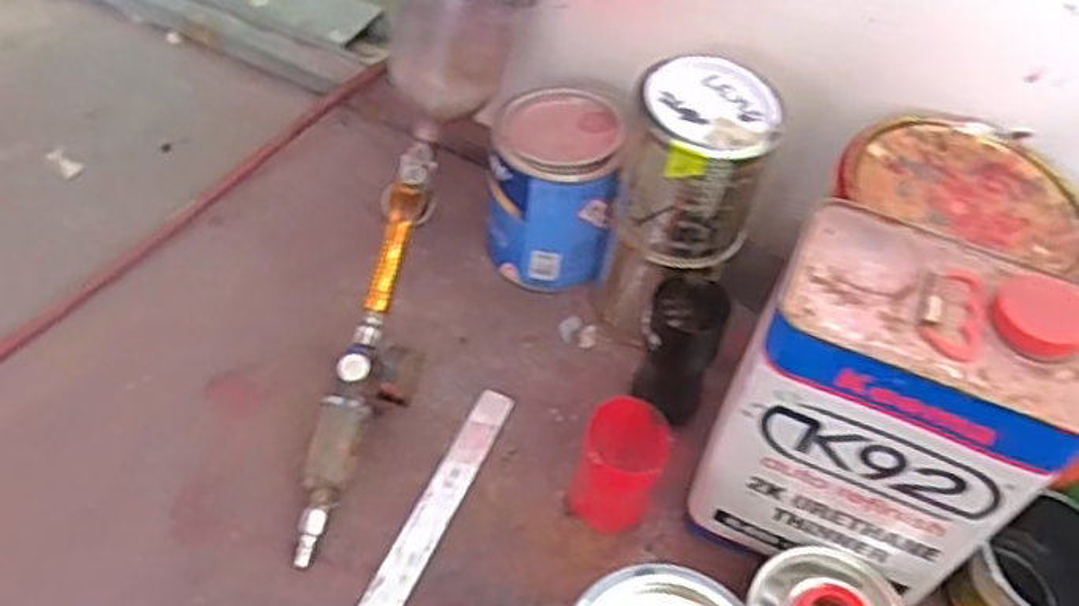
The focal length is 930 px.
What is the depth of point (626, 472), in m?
0.604
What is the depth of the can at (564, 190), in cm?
76.7
